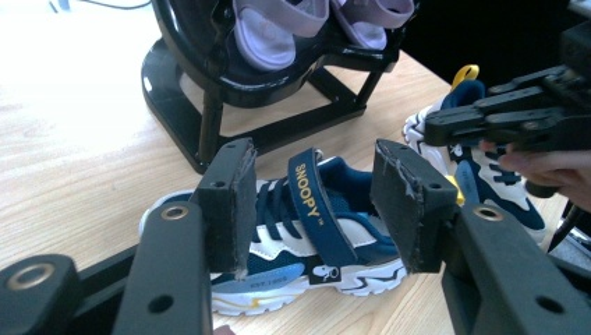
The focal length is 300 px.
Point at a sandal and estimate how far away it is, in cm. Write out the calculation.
Position in the image: (272, 20)
Opposite edges: (234, 35), (314, 35)
Span in the image = 314 − 234 = 80 px
Actual span ≈ 6.1 cm
Distance from the camera = focal length × actual span ÷ span in the image = 300 × 6.1 ÷ 80 = 22.9 cm
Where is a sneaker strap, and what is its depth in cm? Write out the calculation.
Position in the image: (331, 242)
Opposite edges: (296, 155), (339, 266)
Span in the image = √((339 − 296)² + (266 − 155)²) = 119 px
Actual span ≈ 7.7 cm
Distance from the camera = focal length × actual span ÷ span in the image = 300 × 7.7 ÷ 119 = 19.4 cm
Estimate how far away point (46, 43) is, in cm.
34.1
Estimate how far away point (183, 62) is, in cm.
21.8
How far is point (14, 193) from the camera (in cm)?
22.7
